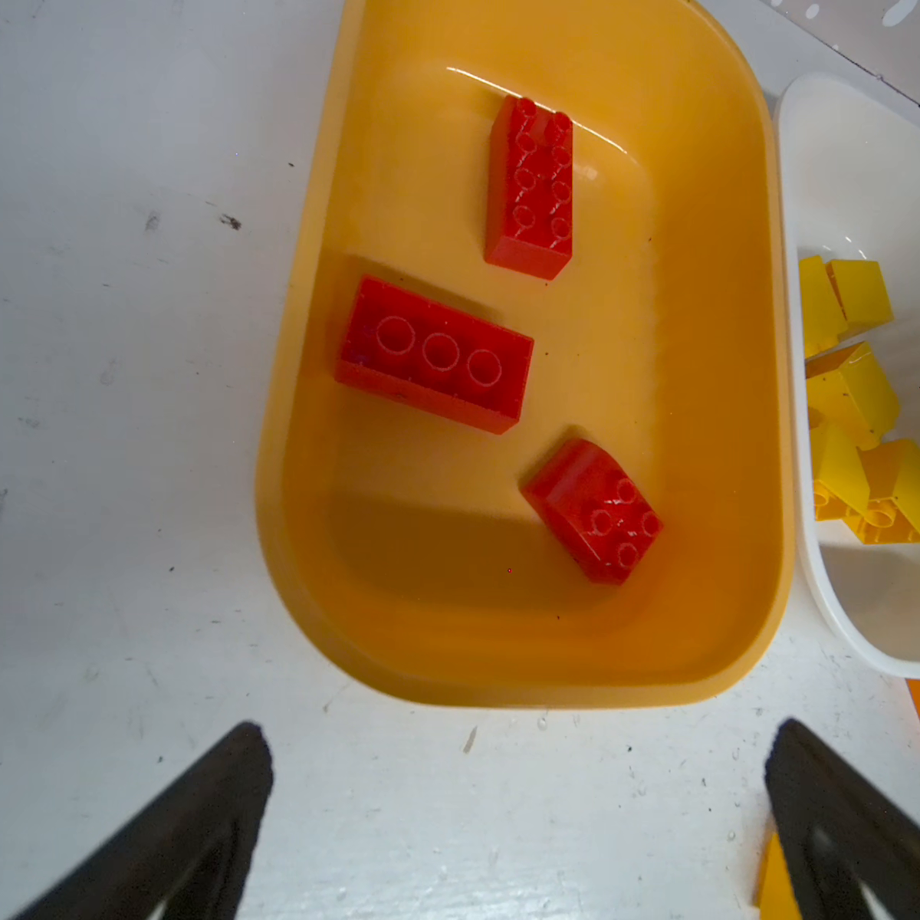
Is the yellow brick seen at (858, 282) less than 600 millimeters from the gripper's fingertips?
(1) No (2) Yes
(2) Yes
need to line the fingers up with the yellow lego seen at (852, 397), which way, left or right?
(1) right (2) left
(1) right
How far forward of the tool tip is the yellow lego seen at (852, 397), along the tool axis?
(1) 170 millimeters (2) 276 millimeters
(1) 170 millimeters
